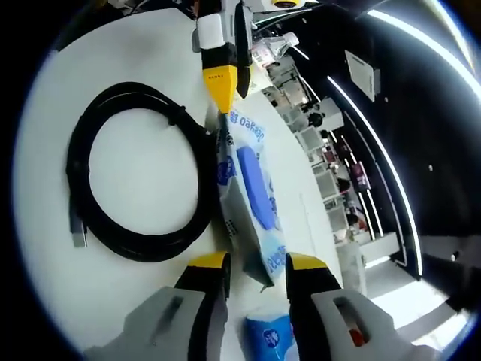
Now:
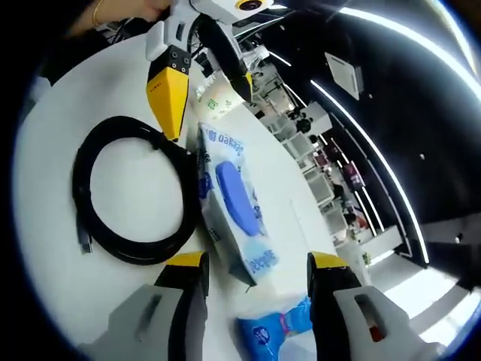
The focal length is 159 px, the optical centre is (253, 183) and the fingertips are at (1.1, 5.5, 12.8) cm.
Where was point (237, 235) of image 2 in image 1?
[256, 229]
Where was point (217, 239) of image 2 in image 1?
[234, 232]
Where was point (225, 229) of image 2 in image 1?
[246, 221]
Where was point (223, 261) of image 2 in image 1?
[238, 257]
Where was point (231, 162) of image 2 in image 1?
[250, 147]
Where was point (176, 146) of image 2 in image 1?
[196, 123]
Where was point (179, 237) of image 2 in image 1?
[190, 230]
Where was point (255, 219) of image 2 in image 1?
[271, 211]
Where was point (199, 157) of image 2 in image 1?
[219, 138]
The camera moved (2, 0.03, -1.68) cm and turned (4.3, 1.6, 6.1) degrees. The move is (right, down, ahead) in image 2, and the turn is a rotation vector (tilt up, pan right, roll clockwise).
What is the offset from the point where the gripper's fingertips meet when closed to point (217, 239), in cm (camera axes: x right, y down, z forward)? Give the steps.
Match in image 1: (234, 232)
Lens distortion: too large to triangulate
Depth by eye ≈ 14.5 cm
Right of the camera ≈ -3.4 cm
Down from the camera ≈ 5.4 cm
Offset = (right, down, depth) − fingertips = (-3.4, 5.4, 14.5) − (1.1, 5.5, 12.8) = (-4.5, -0.1, 1.7) cm
Between the fingers? no
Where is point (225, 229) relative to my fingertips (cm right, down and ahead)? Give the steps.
Match in image 1: (246, 221)
Lens distortion: small
Without the rotation = (246, 221) rotated by (-4.3, -1.6, -6.1) degrees = (246, 235)
Parallax in x = 246 − 225 = 21 px
Pixels from centre = 246 − 253 = -7 px
Depth = (focal length × move right − pixels from centre × move ahead) / parallax = (159 × 2 − (-7) × (-1.68)) / 21 = (318 − 11.76) / 21 = 306.24 / 21 = 14.6 cm
Right of the camera = (x − centre x) × depth / focal length = (225 − 253) × 14.6 / 159 = -2.6 cm
Down from the camera = (y − centre y) × depth / focal length = (229 − 183) × 14.6 / 159 = 4.2 cm
Offset = (right, down, depth) − fingertips = (-2.6, 4.2, 14.6) − (1.1, 5.5, 12.8) = (-3.7, -1.3, 1.8) cm
Between the fingers? no
